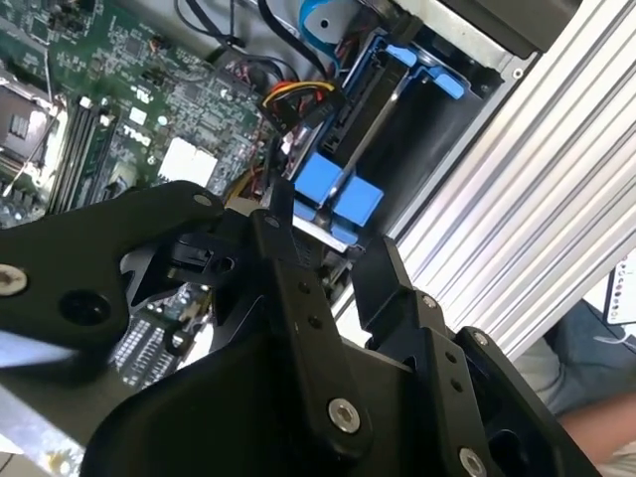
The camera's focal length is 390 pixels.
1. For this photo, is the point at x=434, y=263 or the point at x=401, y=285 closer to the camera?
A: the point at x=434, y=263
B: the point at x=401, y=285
B
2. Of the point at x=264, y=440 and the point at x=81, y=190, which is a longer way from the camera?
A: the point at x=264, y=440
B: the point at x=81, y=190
B
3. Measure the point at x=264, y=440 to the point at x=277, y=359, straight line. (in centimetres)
1.6 cm
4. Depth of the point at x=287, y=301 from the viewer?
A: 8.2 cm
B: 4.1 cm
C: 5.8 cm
A
